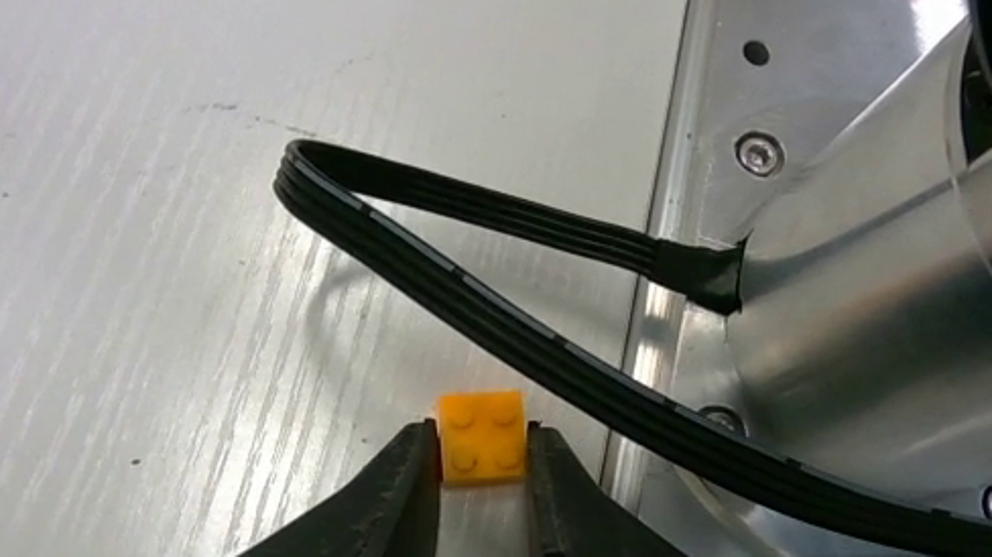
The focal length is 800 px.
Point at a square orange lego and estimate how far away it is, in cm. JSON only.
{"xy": [482, 427], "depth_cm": 14.9}
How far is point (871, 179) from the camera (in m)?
0.112
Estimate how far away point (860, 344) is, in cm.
11.7
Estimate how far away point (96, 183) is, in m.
0.156
